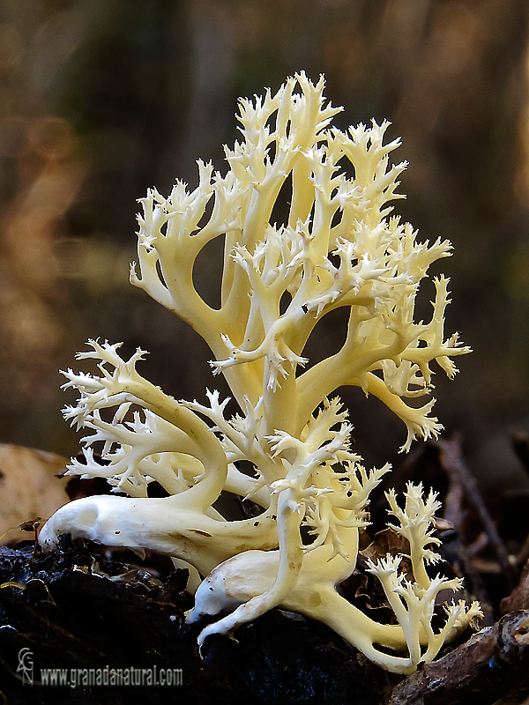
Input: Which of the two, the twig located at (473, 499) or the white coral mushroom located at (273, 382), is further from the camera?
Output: The twig
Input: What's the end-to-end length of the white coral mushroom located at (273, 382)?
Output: 5.8 cm
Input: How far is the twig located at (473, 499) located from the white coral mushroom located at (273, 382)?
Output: 7.1 cm
